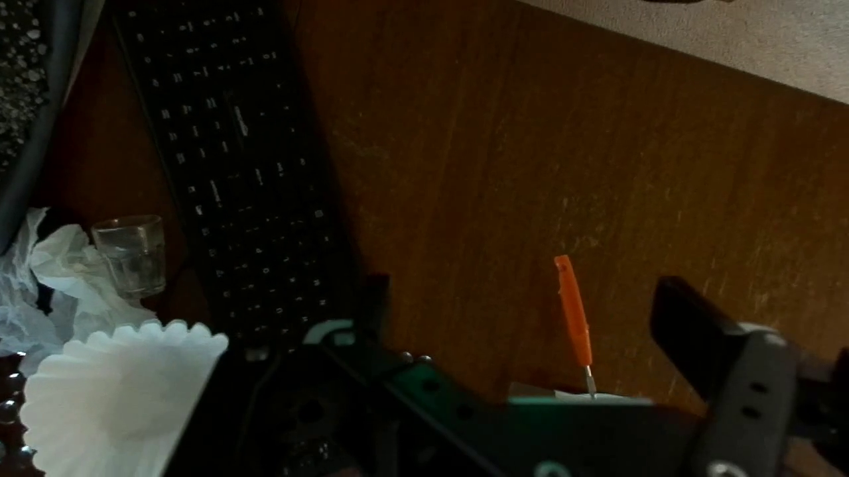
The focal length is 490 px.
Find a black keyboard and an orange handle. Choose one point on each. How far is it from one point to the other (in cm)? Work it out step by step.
Black keyboard: pixel (207, 48), depth ≈ 41.2 cm
Orange handle: pixel (570, 293), depth ≈ 43.7 cm
Difference in the image plane ≈ 37.8 cm
Depth difference = 43.7 - 41.2 = 2.5 cm
Distance = sqrt(difference in the image plane^2 + depth difference^2) = sqrt(37.8^2 + 2.5^2) = 37.9 cm
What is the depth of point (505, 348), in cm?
48.3
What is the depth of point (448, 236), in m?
0.468
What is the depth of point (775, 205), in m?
0.502
